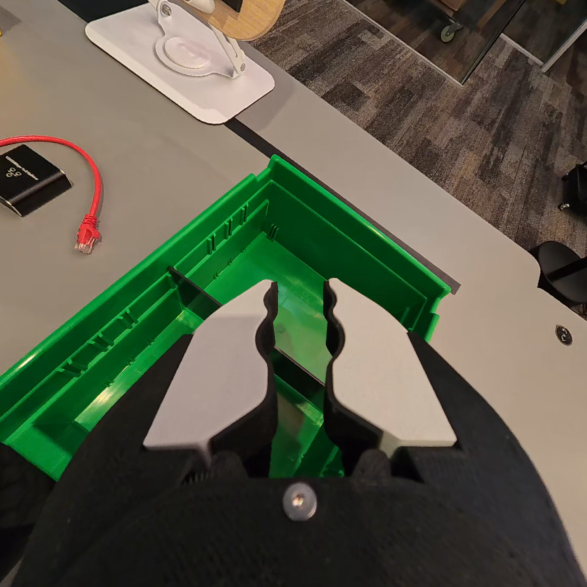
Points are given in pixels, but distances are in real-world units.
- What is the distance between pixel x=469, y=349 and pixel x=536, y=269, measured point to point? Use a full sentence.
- As the crow flies, pixel x=469, y=349 to pixel x=536, y=269 is 0.23m.
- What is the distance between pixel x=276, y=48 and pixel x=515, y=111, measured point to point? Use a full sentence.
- As the crow flies, pixel x=276, y=48 to pixel x=515, y=111 is 1.88m.
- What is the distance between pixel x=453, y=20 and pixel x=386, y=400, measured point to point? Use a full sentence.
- As the crow flies, pixel x=453, y=20 to pixel x=386, y=400 is 3.23m.
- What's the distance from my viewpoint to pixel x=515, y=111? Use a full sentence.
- Measured from the camera, pixel x=515, y=111 is 2.20m away.
